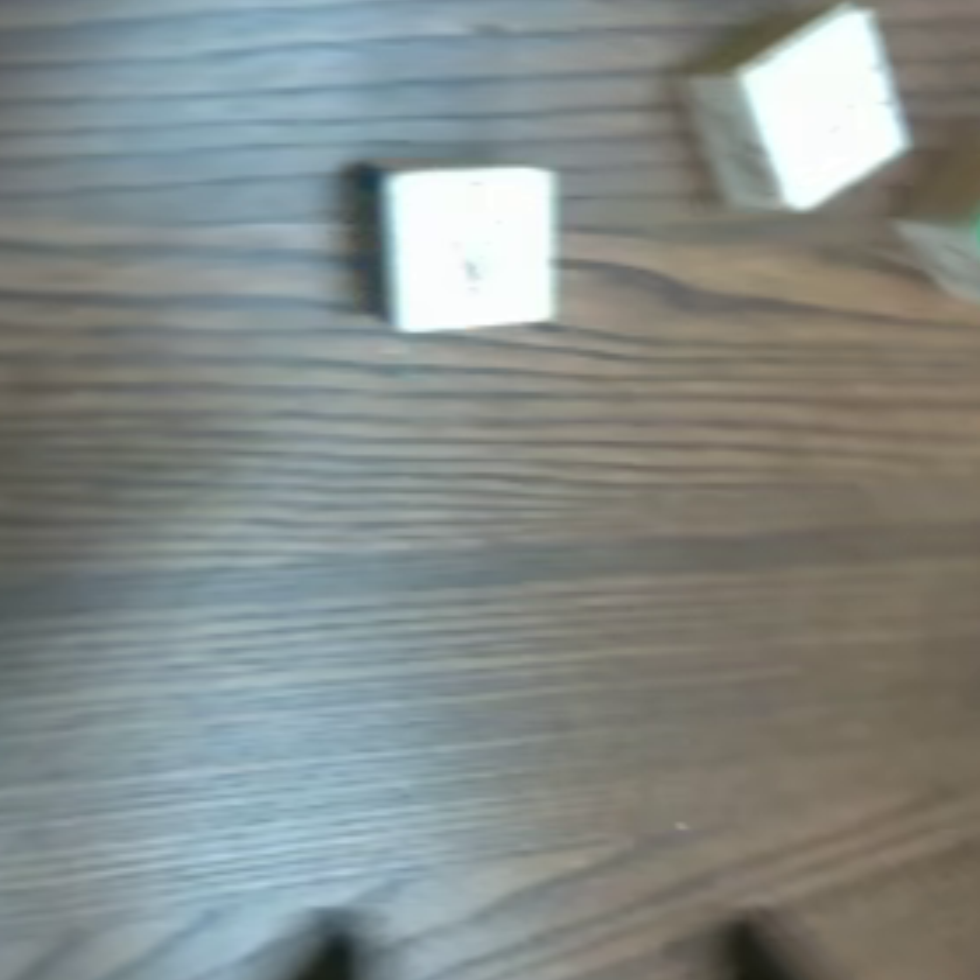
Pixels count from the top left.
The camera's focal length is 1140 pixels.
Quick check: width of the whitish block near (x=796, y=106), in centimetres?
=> Approx. 4 centimetres
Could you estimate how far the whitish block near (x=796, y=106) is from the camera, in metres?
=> Approx. 0.23 metres
